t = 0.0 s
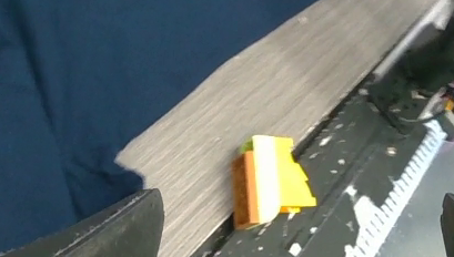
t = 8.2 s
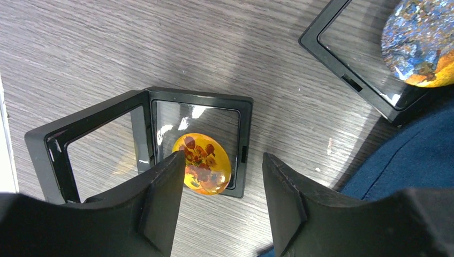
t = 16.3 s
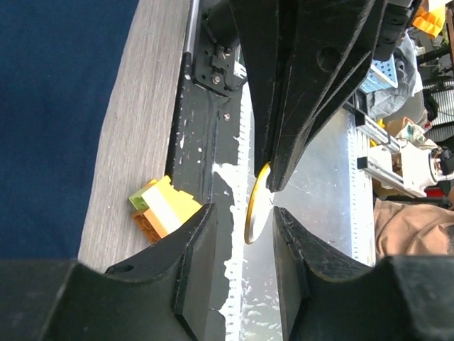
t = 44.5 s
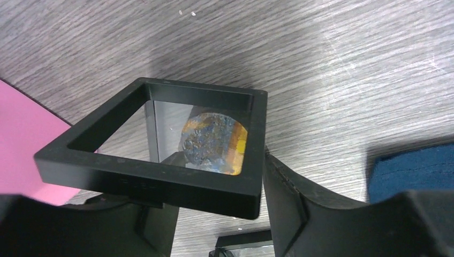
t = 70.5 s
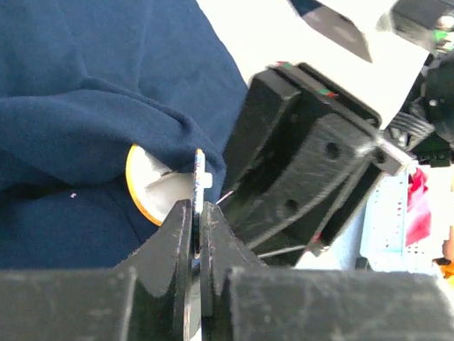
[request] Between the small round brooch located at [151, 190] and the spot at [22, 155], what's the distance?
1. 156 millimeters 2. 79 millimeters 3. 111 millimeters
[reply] 2.
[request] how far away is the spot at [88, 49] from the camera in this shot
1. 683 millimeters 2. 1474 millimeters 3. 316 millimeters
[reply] 3.
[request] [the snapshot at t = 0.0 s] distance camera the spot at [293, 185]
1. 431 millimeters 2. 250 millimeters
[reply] 1.
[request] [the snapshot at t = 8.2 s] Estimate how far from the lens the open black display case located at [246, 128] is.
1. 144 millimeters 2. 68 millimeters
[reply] 1.
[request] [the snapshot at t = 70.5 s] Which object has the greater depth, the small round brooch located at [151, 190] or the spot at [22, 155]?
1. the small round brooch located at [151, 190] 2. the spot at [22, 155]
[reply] 2.
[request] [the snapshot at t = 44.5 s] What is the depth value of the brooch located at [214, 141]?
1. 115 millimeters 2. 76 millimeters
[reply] 1.
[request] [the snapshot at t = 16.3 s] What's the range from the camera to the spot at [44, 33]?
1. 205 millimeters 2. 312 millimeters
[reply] 2.
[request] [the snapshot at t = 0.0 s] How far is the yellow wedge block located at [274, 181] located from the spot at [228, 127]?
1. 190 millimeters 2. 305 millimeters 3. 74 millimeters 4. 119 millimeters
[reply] 3.
